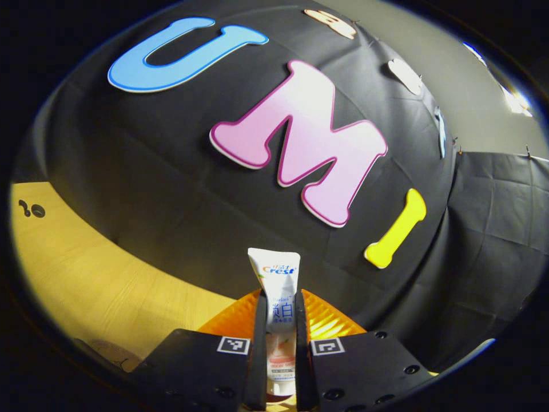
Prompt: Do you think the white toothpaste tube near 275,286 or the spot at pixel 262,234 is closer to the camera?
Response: the white toothpaste tube near 275,286

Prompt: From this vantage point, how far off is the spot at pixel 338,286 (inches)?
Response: Close to 18.2 in.

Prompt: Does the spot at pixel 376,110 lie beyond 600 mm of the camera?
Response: No.

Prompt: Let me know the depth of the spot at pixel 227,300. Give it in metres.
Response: Close to 0.389 m.

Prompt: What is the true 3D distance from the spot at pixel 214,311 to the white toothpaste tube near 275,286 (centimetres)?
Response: Around 29.6 cm.

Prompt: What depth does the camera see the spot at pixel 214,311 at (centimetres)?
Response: About 31.8 cm from the camera.

